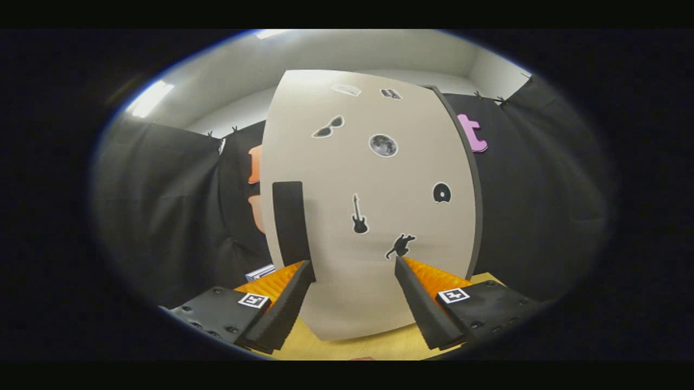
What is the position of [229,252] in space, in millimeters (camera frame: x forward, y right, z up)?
(912, -783, -376)

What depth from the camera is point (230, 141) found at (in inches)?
40.18

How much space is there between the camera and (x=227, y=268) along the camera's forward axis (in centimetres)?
87.0

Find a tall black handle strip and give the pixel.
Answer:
(290, 222)

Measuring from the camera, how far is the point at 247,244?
3.124 feet

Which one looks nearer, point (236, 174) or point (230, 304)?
point (230, 304)

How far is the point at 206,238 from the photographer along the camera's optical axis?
2.729 ft

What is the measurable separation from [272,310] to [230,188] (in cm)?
119.4

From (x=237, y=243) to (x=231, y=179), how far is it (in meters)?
0.48

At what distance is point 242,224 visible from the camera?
3.153ft

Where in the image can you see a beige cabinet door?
(368, 179)

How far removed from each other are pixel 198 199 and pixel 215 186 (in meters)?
0.17

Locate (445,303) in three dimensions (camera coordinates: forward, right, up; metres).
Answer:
(0.066, 0.048, -0.059)

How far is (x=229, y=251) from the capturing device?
35.99 inches

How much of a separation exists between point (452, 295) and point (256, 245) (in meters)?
1.11

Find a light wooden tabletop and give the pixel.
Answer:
[352,346]

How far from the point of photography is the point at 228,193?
0.98 meters

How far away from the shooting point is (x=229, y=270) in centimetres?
87.1

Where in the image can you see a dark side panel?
(473, 179)

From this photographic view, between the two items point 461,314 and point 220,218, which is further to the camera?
point 220,218
